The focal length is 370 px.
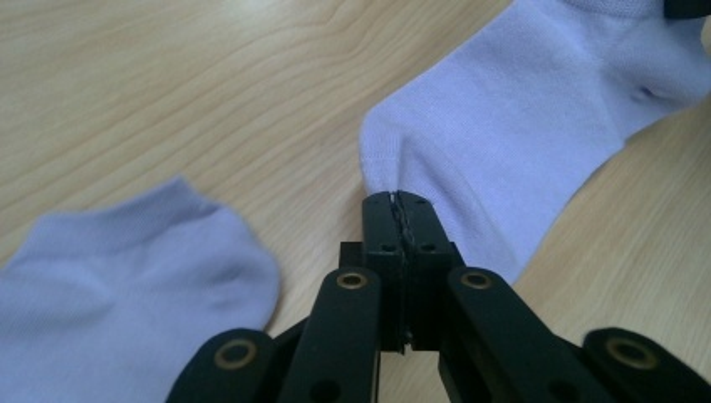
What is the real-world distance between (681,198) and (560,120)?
75mm

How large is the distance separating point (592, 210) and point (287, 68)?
0.17m

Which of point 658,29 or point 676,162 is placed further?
point 676,162

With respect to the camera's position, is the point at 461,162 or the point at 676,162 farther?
the point at 676,162

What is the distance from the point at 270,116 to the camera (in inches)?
6.91

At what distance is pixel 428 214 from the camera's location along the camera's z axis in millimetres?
93

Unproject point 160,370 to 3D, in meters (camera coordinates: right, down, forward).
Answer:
(-0.067, 0.057, 0.123)

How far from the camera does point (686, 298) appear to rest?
0.16m

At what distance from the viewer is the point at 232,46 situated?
0.19 m

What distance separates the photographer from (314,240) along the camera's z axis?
152 millimetres

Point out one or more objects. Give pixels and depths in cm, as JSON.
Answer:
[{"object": "flat sock", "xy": [126, 277], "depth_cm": 13.4}, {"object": "held sock", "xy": [518, 126], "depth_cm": 17.1}]

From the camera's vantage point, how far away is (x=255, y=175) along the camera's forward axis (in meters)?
0.16

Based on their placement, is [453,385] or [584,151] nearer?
[453,385]

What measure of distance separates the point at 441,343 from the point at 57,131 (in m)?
0.18

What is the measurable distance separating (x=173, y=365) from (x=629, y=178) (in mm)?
219

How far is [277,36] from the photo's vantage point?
0.648ft

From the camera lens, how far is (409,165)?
137 millimetres

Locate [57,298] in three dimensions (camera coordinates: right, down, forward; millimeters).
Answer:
(-105, 34, 127)
